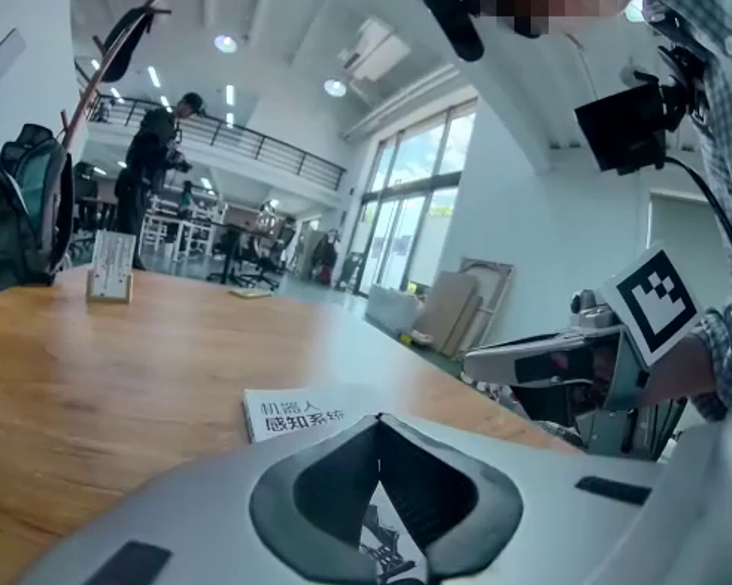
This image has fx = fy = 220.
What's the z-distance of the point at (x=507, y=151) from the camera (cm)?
239.2 cm

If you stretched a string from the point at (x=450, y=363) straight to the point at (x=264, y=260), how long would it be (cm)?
269.4 cm

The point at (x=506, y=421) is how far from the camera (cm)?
33.0 cm

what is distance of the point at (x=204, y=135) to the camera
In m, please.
4.115 m

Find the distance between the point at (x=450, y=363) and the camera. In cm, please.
221.9 cm

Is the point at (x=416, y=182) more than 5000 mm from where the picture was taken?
no

